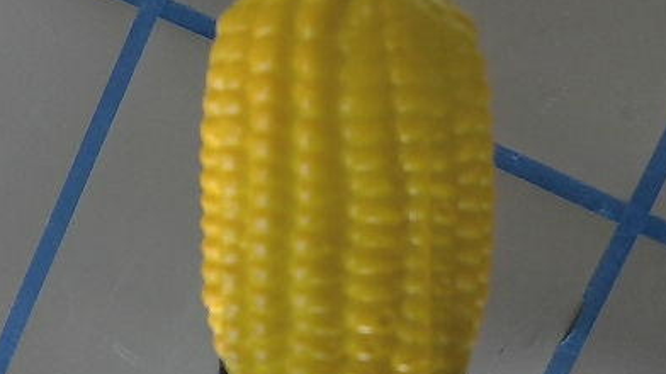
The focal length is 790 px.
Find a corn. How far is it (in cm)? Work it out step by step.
Pixel: (347, 135)
Opposite edges: (204, 247), (490, 247)
Size in pixels = 490 - 204 = 286 px
Physical size ≈ 5.0 cm
Distance = focal length × physical size / size in pixels = 790 × 5.0 / 286 = 13.8 cm
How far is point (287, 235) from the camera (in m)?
0.131
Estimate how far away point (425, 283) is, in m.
0.129
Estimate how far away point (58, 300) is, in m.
0.377
